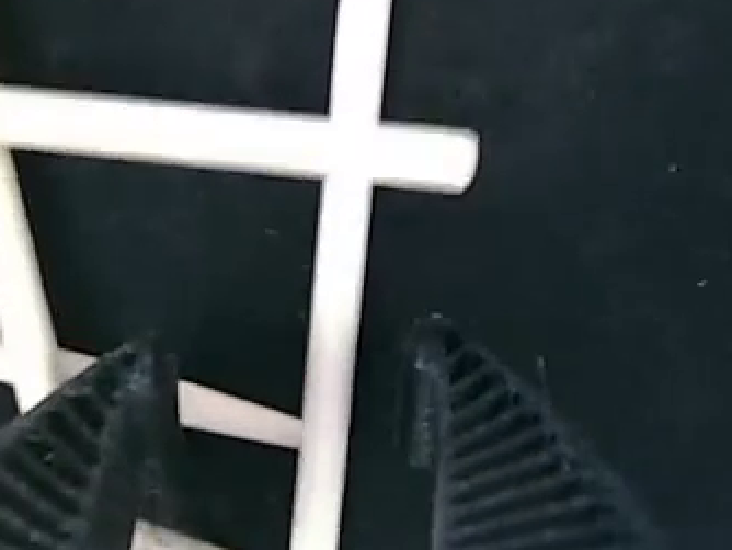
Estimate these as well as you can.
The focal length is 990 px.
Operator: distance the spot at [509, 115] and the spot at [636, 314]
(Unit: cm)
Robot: ~3.1 cm
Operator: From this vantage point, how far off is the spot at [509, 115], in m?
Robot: Depth: 0.125 m.
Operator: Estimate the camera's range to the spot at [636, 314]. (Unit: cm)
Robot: Looks like 13.3 cm.
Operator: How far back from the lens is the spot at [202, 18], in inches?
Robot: Its depth is about 4.6 in.
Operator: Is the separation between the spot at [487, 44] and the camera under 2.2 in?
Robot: no
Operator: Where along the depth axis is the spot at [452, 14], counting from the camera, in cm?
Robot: It's about 12.1 cm away.
